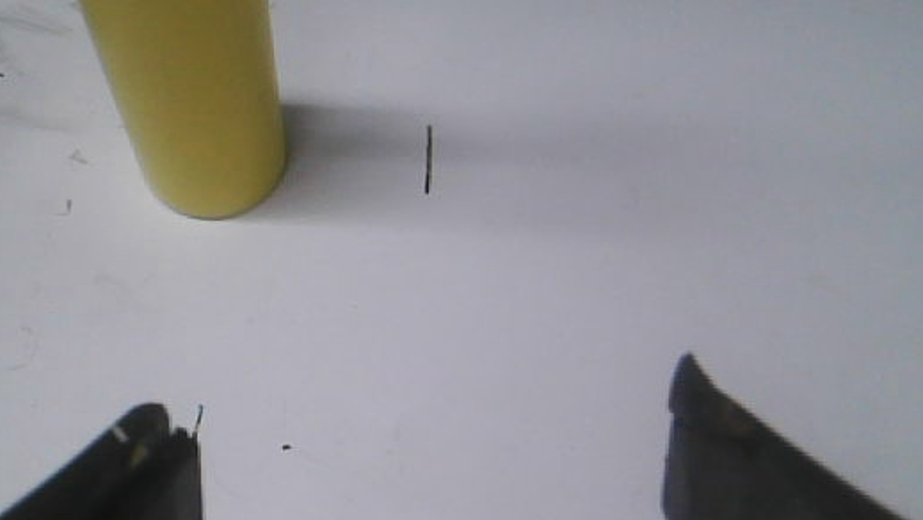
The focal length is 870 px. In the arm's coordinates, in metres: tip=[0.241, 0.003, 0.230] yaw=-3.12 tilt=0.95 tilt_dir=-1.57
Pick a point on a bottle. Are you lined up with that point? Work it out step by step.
Bottle: pixel (175, 47)
Spot straight below the gripper: below the picture
Gap right in the picture ≈ -0.074 m
Gap up in the picture ≈ 0.160 m
Picture right, in the arm's axes = (cos(yaw), sin(yaw)) = (cos(-3.12), sin(-3.12)) = (-1.000, -0.022)
Picture up, in the arm's axes = (-sin(yaw), cos(yaw)) = (0.022, -1.000)
Move = gap right × picture right + gap up × picture up = -0.074 × (-1.000, -0.022) + 0.160 × (0.022, -1.000) = (0.078, -0.158) m
Target = tip + move = (0.241, 0.003) + (0.078, -0.158) = (0.319, -0.155) m
Length of the move = √(0.078² + (-0.158)²) = 0.176 m
Lined up (within 0.02 m)? 0.176 ≥ 0.02, so no
